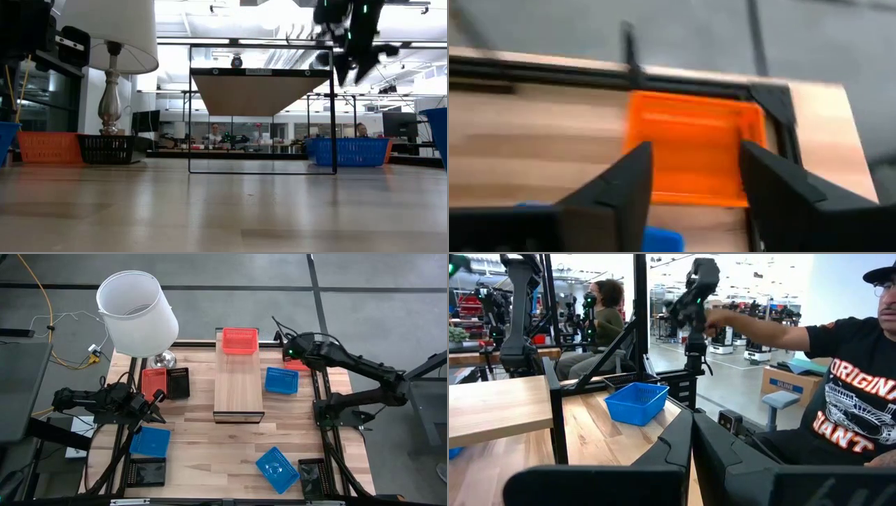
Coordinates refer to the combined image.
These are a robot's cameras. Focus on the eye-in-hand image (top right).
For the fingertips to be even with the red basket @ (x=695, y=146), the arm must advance 19.3 centimetres.
